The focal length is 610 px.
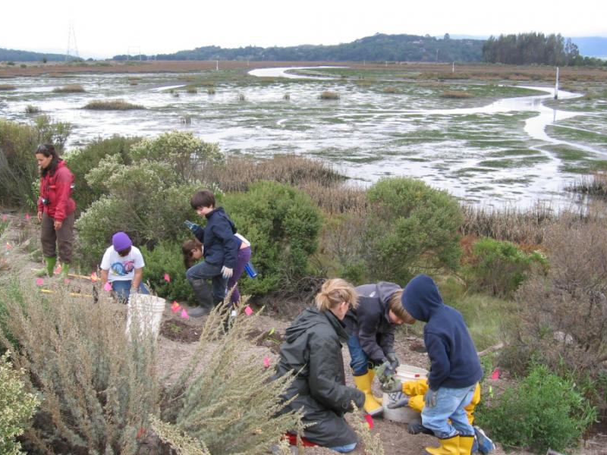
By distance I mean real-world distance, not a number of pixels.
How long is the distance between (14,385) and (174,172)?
709 cm

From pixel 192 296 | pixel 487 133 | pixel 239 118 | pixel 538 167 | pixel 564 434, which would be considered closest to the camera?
pixel 564 434

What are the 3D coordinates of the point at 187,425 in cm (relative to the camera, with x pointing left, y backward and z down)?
(61, -324, 104)

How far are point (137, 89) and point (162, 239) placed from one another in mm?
49474

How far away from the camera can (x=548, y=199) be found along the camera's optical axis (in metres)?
16.0

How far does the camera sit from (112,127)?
28.6m

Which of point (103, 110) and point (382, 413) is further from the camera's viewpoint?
point (103, 110)

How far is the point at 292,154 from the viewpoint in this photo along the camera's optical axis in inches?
770

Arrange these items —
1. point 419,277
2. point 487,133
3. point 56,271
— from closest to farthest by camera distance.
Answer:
1. point 419,277
2. point 56,271
3. point 487,133

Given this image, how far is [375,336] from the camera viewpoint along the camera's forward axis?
4.89 meters

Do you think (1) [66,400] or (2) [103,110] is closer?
(1) [66,400]

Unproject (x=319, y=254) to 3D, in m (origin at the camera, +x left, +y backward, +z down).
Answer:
(-0.24, -9.25, 0.41)

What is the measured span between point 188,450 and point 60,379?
39.2 inches

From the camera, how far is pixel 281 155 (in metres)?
19.2

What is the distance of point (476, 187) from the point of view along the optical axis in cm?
1737

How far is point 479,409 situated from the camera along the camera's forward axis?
202 inches

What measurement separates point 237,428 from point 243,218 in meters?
4.83

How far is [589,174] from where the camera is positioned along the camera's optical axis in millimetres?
19067

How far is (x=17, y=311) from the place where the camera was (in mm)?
3485

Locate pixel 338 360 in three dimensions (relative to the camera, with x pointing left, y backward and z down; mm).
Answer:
(-227, -4021, 875)

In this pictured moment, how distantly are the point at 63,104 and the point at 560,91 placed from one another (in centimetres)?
4267

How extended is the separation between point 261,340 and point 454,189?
37.8 feet

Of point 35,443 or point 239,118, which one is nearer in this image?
point 35,443
